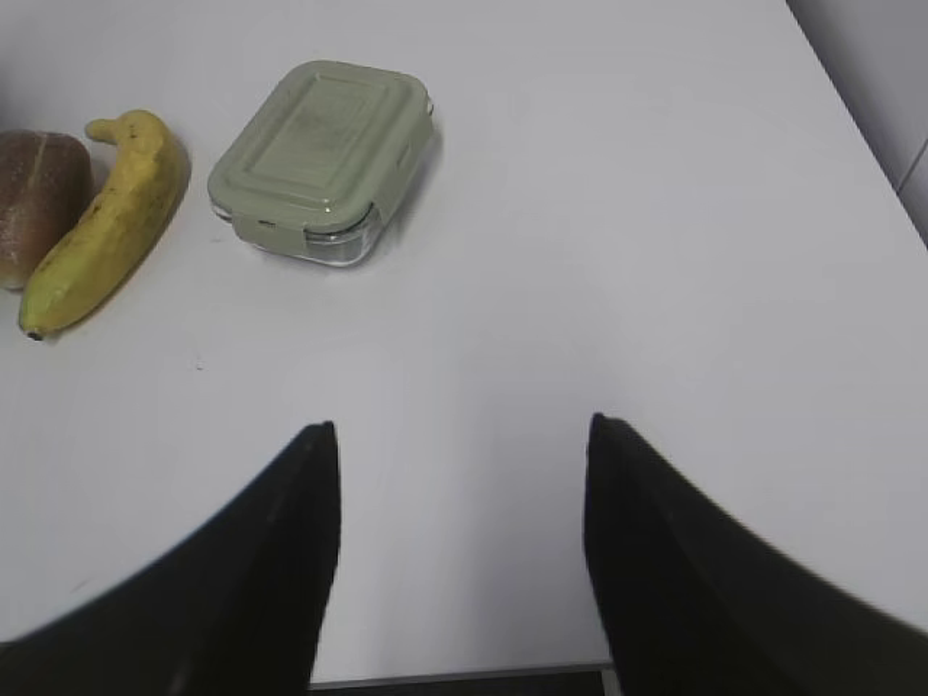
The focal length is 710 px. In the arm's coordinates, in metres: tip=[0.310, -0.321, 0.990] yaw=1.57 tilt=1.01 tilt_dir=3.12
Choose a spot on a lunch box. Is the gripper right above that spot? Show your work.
Lunch box: at (322, 161)
Spot straight below the gripper: (436, 671)
Gap right in the image ≈ -0.068 m
Gap up in the image ≈ 0.261 m
Image right, in the arm's axes = (cos(yaw), sin(yaw)) = (cos(1.57), sin(1.57)) = (0.001, 1.000)
Image up, in the arm's axes = (-sin(yaw), cos(yaw)) = (-1.000, 0.001)
Move = gap right · image right + gap up · image up = -0.068 · (0.001, 1.000) + 0.261 · (-1.000, 0.001) = (-0.261, -0.068) m
Target = tip + move = (0.310, -0.321) + (-0.261, -0.068) = (0.049, -0.389) m
Distance to move = √((-0.261)² + (-0.068)²) = 0.270 m
Lined up (within 0.02 m)? 0.270 ≥ 0.02, so no
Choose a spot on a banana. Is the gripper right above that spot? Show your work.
Banana: at (106, 218)
Spot straight below the gripper: (436, 671)
Gap right in the image ≈ -0.199 m
Gap up in the image ≈ 0.247 m
Image right, in the arm's axes = (cos(yaw), sin(yaw)) = (cos(1.57), sin(1.57)) = (0.001, 1.000)
Image up, in the arm's axes = (-sin(yaw), cos(yaw)) = (-1.000, 0.001)
Move = gap right · image right + gap up · image up = -0.199 · (0.001, 1.000) + 0.247 · (-1.000, 0.001) = (-0.247, -0.199) m
Target = tip + move = (0.310, -0.321) + (-0.247, -0.199) = (0.063, -0.520) m
Distance to move = √((-0.247)² + (-0.199)²) = 0.317 m
Lined up (within 0.02 m)? 0.317 ≥ 0.02, so no
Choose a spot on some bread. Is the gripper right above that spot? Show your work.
Bread: at (32, 196)
Spot straight below the gripper: (436, 671)
Gap right in the image ≈ -0.240 m
Gap up in the image ≈ 0.254 m
Image right, in the arm's axes = (cos(yaw), sin(yaw)) = (cos(1.57), sin(1.57)) = (0.001, 1.000)
Image up, in the arm's axes = (-sin(yaw), cos(yaw)) = (-1.000, 0.001)
Move = gap right · image right + gap up · image up = -0.240 · (0.001, 1.000) + 0.254 · (-1.000, 0.001) = (-0.254, -0.240) m
Target = tip + move = (0.310, -0.321) + (-0.254, -0.240) = (0.056, -0.561) m
Distance to move = √((-0.254)² + (-0.240)²) = 0.349 m
Lined up (within 0.02 m)? 0.349 ≥ 0.02, so no
